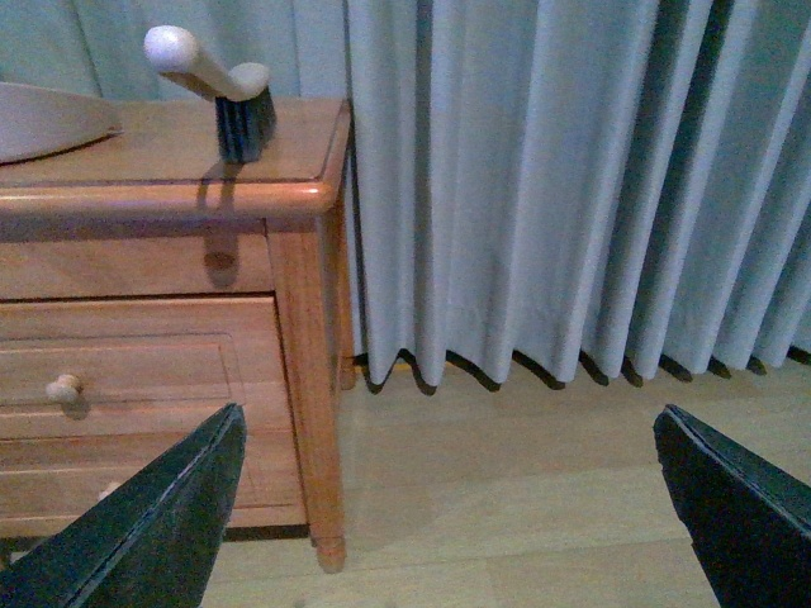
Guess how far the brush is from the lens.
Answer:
38.7 cm
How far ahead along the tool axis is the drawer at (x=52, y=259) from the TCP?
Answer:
28.9 cm
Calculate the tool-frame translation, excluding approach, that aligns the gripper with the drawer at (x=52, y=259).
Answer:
left 29.1 cm; down 9.5 cm
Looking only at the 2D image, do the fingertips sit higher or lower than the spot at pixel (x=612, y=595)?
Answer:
higher
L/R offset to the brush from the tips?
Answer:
left 13.9 cm
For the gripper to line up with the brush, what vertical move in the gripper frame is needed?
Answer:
up 2.2 cm
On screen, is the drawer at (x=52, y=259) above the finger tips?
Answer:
yes
